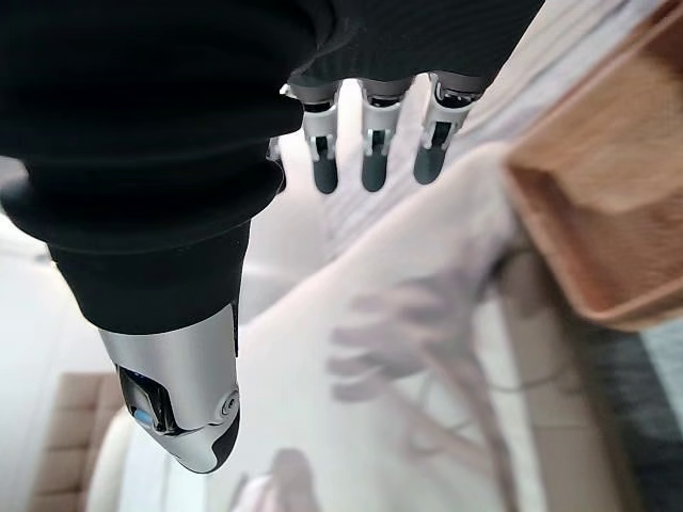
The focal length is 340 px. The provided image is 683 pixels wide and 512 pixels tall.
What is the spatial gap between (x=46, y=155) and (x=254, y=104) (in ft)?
0.125

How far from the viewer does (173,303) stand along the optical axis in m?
0.087

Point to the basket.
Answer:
(582, 204)

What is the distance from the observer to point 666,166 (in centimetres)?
41.6

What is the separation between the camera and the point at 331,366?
1.558 ft

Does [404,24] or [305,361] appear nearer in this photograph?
[404,24]

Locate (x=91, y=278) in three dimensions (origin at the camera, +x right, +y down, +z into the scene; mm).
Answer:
(-56, 2, 80)

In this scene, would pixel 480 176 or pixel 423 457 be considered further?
pixel 480 176

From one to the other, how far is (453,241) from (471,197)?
0.272ft

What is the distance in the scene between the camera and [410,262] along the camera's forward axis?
48.1cm

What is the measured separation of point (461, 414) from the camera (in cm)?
40.3

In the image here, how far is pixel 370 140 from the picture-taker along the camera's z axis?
173mm

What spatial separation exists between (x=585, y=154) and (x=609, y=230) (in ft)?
0.377

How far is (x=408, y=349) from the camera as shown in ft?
1.421

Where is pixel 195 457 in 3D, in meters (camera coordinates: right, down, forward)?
(-0.048, 0.069, 0.125)

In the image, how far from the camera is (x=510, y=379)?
16.29 inches

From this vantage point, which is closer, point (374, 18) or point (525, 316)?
point (374, 18)

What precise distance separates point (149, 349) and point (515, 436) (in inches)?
16.51
